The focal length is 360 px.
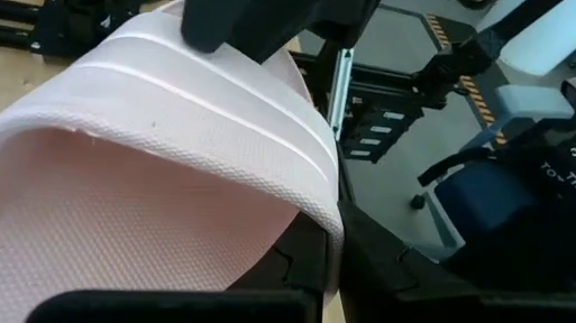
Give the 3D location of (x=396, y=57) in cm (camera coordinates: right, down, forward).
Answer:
(67.7, -64.8, 224.6)

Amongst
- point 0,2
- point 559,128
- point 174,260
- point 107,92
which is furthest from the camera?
point 559,128

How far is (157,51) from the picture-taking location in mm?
96

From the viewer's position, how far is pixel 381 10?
8.451 ft

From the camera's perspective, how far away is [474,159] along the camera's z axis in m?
1.153

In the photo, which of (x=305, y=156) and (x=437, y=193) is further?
(x=437, y=193)

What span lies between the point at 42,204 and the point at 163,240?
0.130ft

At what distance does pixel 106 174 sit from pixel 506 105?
105.4 centimetres

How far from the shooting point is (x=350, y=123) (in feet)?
2.422

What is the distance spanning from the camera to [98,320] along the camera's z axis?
0.035 m

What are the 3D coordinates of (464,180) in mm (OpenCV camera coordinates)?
(512, 53, 1053)

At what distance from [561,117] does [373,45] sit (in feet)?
4.628

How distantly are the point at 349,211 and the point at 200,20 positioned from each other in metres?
0.066

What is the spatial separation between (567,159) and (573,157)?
15 mm

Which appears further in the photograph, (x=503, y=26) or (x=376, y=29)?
(x=376, y=29)

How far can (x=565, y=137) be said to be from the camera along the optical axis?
106.6 cm

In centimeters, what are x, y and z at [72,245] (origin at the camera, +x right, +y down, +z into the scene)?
(-7.0, 2.7, 11.8)

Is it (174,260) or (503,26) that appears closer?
(174,260)

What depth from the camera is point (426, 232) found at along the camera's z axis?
1539 mm

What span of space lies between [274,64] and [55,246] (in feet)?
0.306

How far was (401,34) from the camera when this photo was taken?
2.459m

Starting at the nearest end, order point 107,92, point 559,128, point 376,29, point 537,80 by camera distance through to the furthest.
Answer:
point 107,92 < point 559,128 < point 376,29 < point 537,80

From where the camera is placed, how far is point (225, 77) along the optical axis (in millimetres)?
100
